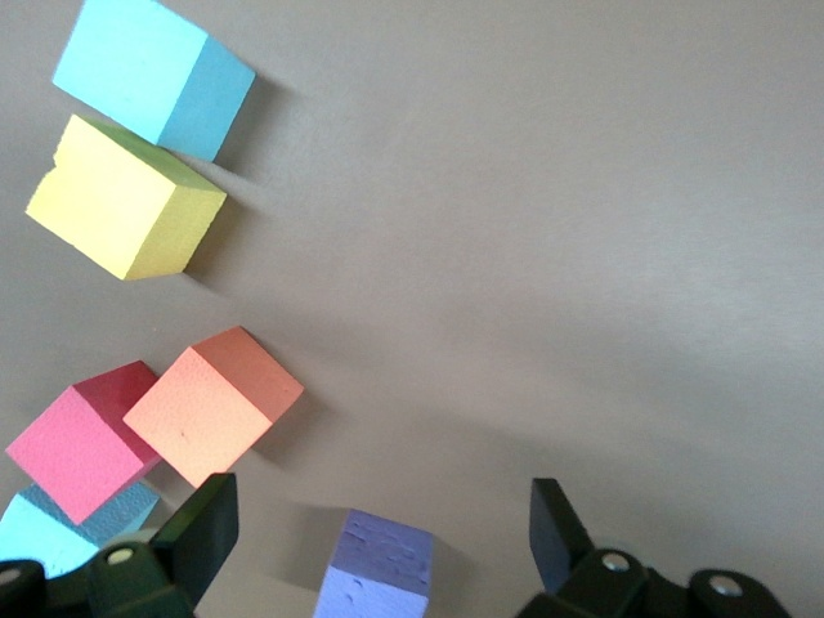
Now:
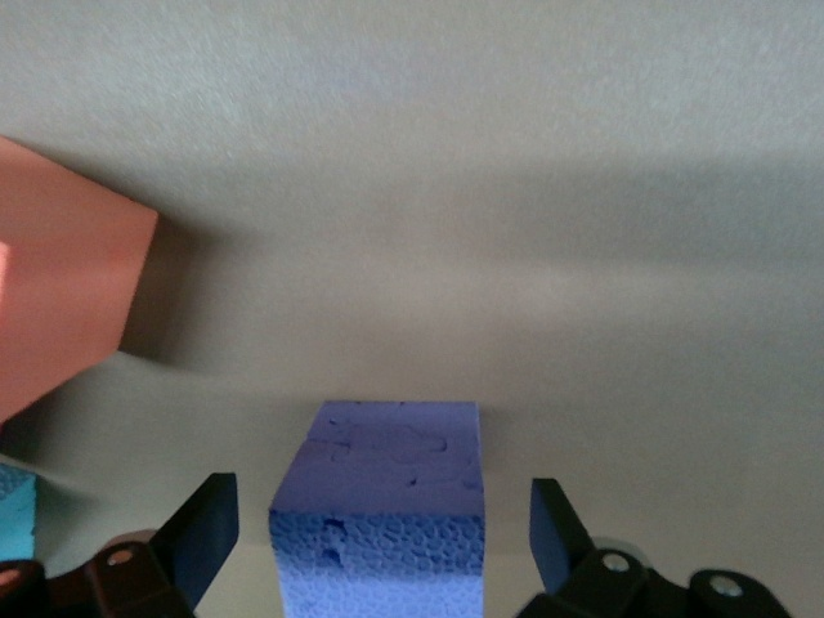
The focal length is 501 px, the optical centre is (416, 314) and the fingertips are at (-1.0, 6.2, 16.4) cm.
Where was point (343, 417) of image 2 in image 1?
[361, 522]
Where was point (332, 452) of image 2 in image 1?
[356, 542]
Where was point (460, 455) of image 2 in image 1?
[420, 563]
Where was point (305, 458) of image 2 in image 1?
[342, 542]
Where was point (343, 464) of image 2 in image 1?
[362, 551]
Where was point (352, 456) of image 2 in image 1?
[365, 547]
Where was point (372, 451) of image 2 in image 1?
[376, 547]
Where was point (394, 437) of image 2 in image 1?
[388, 542]
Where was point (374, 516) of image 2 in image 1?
[375, 583]
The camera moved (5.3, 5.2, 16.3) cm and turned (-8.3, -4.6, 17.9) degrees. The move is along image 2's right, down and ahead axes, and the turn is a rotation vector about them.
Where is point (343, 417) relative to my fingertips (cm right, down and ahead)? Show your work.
Same point in image 1: (361, 522)
Lens distortion: small
Without the rotation = (361, 522) rotated by (8.3, 4.6, -17.9) degrees = (455, 442)
Disparity in x = 455 - 343 = 112 px
Pixels from centre = 455 - 416 = 39 px
Depth = (focal length · move right - pixels from centre · move ahead) / disparity = (501 · 5.3 - 39 · 16.3) / 112 = (2655.3 - 635.7) / 112 = 2019.6 / 112 = 18.0 cm
Right of the camera = (x - centre x) · depth / focal length = (343 - 416) · 18.0 / 501 = -2.6 cm
Down from the camera = (y - centre y) · depth / focal length = (417 - 314) · 18.0 / 501 = 3.7 cm
From the fingertips = (right, down, depth) - fingertips = (-2.6, 3.7, 18.0) - (-1.0, 6.2, 16.4) = (-1.6, -2.5, 1.6) cm
If I closed now, would that point be between the fingertips? no
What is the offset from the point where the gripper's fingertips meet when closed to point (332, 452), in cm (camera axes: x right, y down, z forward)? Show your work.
Same point in image 1: (356, 542)
Lens distortion: small
Without the rotation = (356, 542) rotated by (8.3, 4.6, -17.9) degrees = (456, 461)
Disparity in x = 456 - 332 = 124 px
Pixels from centre = 456 - 416 = 40 px
Depth = (focal length · move right - pixels from centre · move ahead) / disparity = (501 · 5.3 - 40 · 16.3) / 124 = (2655.3 - 652) / 124 = 2003.3 / 124 = 16.2 cm
Right of the camera = (x - centre x) · depth / focal length = (332 - 416) · 16.2 / 501 = -2.7 cm
Down from the camera = (y - centre y) · depth / focal length = (452 - 314) · 16.2 / 501 = 4.5 cm
From the fingertips = (right, down, depth) - fingertips = (-2.7, 4.5, 16.2) - (-1.0, 6.2, 16.4) = (-1.7, -1.7, -0.2) cm
If I closed now, would that point be between the fingertips? maybe
